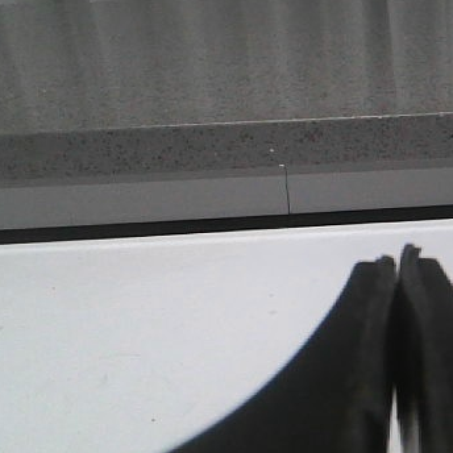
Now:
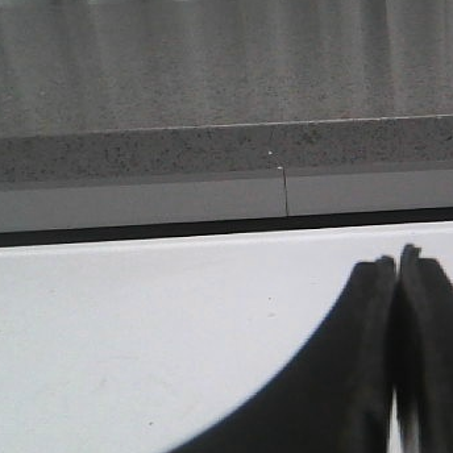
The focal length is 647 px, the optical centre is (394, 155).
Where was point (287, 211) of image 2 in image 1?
[289, 208]
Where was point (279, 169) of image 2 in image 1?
[281, 166]
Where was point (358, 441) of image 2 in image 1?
on the gripper
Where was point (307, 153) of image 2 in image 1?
[309, 151]
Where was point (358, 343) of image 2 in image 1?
on the gripper
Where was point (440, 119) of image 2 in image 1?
[442, 116]
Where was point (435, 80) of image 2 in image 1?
[437, 78]
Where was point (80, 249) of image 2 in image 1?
[82, 246]
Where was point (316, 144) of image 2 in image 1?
[318, 141]
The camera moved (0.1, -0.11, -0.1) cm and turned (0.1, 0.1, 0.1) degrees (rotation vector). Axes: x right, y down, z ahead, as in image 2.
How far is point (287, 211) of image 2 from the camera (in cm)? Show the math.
In image 1: (289, 208)
Lens distortion: small
With the camera's turn undone = (289, 208) rotated by (-0.1, -0.1, -0.1) degrees = (288, 209)
Parallax in y = 209 − 211 = -2 px, too small to triangulate
Estimated depth ≈ 53.5 cm
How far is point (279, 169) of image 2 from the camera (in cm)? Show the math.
In image 1: (281, 166)
Lens distortion: small
With the camera's turn undone = (281, 166) rotated by (-0.1, -0.1, -0.1) degrees = (280, 167)
Parallax in y = 167 − 169 = -2 px, too small to triangulate
Estimated depth ≈ 51.1 cm
